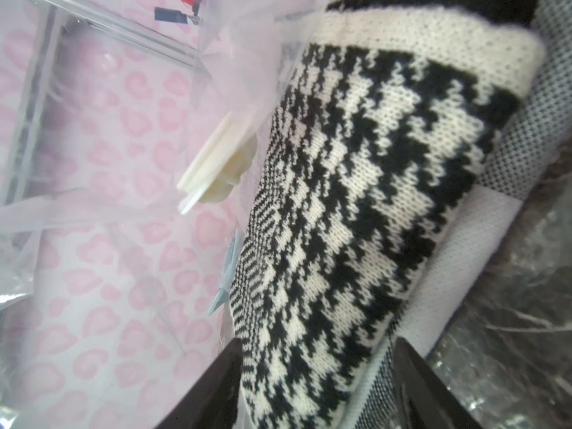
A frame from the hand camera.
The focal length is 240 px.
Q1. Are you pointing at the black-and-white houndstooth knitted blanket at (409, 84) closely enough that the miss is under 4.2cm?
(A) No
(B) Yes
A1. A

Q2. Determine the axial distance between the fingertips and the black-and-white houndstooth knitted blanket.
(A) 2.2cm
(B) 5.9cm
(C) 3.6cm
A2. C

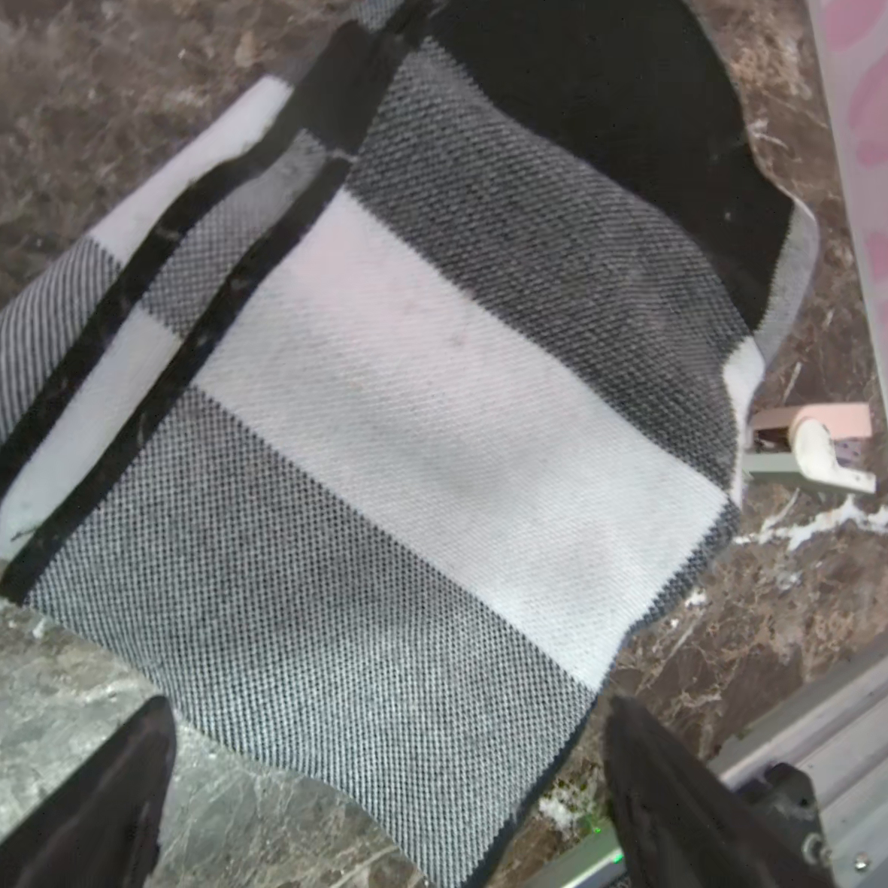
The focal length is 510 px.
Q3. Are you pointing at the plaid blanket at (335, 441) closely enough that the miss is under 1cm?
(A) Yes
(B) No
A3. B

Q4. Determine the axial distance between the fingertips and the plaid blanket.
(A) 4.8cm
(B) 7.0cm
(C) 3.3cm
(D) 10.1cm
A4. B

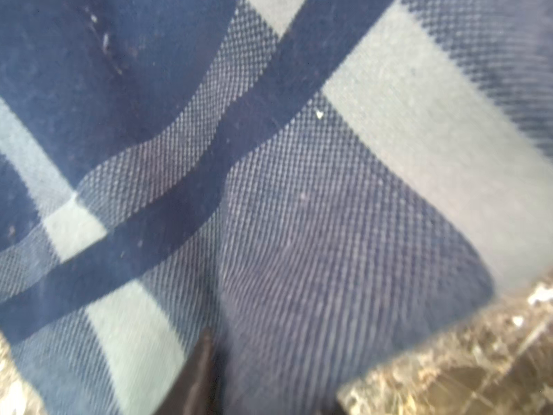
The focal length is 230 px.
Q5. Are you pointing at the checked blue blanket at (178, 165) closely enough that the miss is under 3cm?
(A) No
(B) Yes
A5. A

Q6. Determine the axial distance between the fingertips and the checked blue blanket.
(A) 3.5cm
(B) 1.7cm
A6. A

